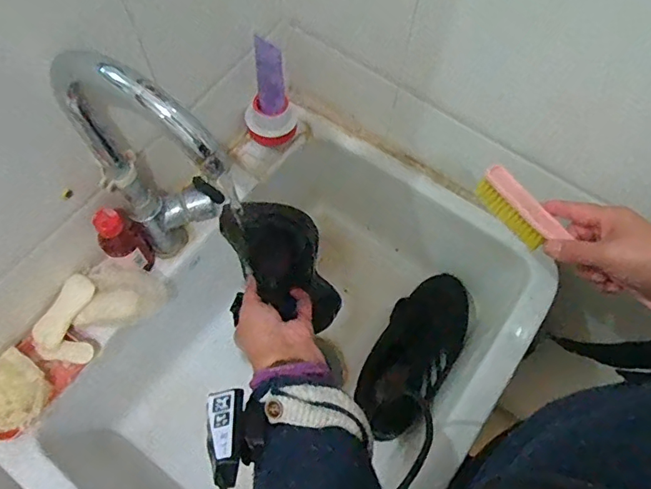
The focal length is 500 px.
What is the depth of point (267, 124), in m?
0.665
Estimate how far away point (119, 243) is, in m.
0.551
